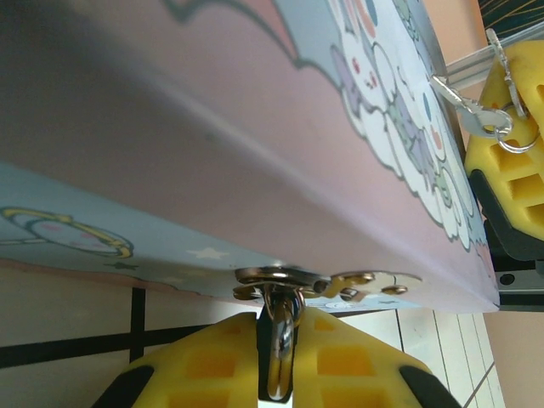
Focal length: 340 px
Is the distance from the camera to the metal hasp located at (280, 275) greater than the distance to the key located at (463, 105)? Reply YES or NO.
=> NO
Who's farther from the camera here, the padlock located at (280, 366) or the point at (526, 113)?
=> point at (526, 113)
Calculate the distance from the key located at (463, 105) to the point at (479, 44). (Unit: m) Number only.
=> 0.655
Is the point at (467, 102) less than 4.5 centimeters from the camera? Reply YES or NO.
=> NO
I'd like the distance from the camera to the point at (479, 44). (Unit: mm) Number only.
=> 611
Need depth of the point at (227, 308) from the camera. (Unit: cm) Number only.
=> 11.4
